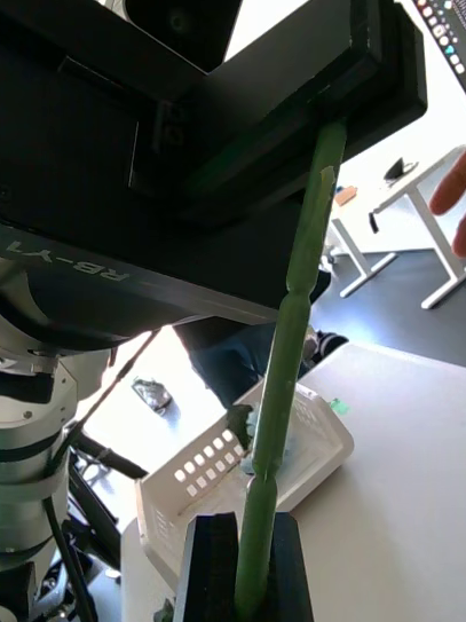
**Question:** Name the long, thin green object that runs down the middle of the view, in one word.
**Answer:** Stem

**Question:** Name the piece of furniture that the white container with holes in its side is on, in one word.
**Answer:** Table

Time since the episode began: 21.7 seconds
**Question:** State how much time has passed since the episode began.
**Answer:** 21.7 seconds

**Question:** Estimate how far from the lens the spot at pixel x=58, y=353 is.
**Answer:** I'd estimate 177 mm.

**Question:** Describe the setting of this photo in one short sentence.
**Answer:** It is an indoor workspace with robot equipment and white furniture.

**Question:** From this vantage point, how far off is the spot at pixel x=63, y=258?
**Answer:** It's roughly 105 mm from the lens.

